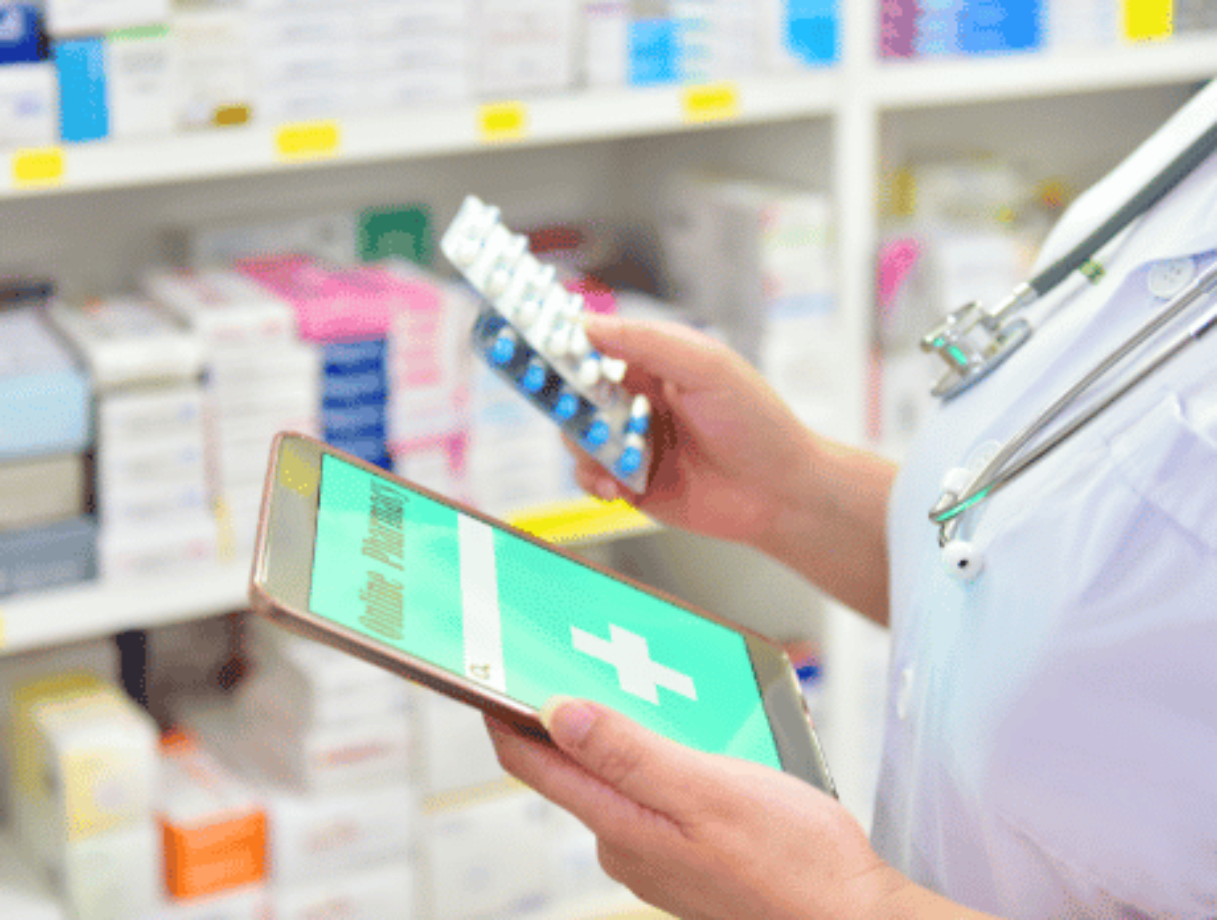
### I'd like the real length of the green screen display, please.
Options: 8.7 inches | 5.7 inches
5.7 inches

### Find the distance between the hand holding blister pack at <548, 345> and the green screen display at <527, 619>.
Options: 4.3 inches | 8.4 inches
4.3 inches

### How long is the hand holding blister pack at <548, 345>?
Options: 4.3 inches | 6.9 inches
4.3 inches

